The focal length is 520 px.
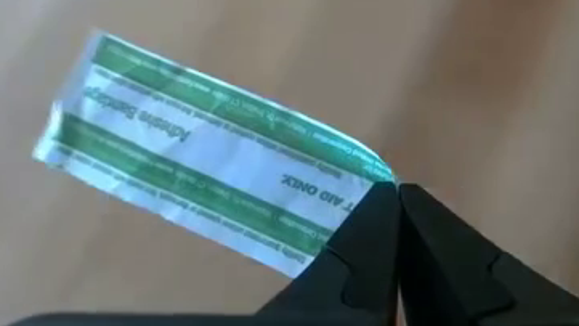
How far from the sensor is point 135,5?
200mm

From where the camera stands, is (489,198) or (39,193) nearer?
(489,198)

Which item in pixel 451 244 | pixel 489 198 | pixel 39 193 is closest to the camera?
pixel 451 244

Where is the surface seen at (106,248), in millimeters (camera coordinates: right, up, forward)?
(-59, -27, 180)

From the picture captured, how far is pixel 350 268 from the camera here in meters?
0.069

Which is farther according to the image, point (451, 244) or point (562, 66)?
point (562, 66)

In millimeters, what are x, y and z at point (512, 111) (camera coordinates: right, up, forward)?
(77, 18, 170)

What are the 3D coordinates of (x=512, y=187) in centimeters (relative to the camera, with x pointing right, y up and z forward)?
(7.4, -0.8, 16.5)

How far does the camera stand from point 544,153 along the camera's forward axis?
6.51 inches

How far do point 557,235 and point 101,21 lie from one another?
0.178 meters

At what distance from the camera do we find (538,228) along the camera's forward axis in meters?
0.161

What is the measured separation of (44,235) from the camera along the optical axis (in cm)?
18.4

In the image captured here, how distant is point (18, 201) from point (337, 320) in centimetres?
17.9

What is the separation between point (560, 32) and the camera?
173 mm

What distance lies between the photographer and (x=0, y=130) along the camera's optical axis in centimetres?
19.5

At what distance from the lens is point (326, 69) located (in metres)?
0.183

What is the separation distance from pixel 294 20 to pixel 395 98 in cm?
4.8

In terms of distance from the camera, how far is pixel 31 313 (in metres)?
0.179

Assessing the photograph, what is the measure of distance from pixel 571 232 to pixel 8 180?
0.189m

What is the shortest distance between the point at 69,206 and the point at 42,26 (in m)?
0.070

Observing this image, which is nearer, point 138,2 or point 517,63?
point 517,63

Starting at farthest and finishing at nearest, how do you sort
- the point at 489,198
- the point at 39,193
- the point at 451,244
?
the point at 39,193 > the point at 489,198 > the point at 451,244

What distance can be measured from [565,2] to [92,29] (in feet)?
0.577
